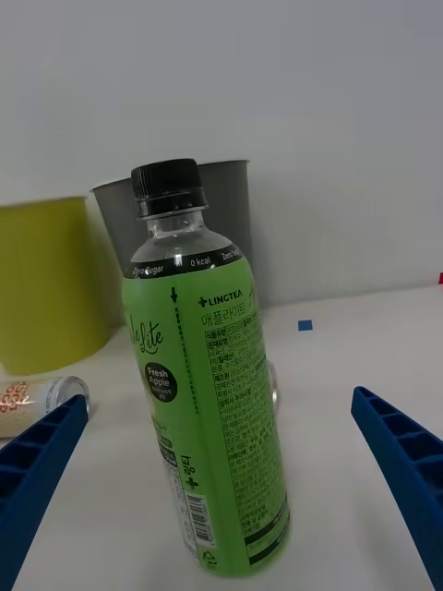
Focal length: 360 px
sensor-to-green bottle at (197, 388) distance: 15.3 cm
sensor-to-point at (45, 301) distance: 48.0 cm
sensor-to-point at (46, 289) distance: 47.7 cm
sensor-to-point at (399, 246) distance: 55.7 cm
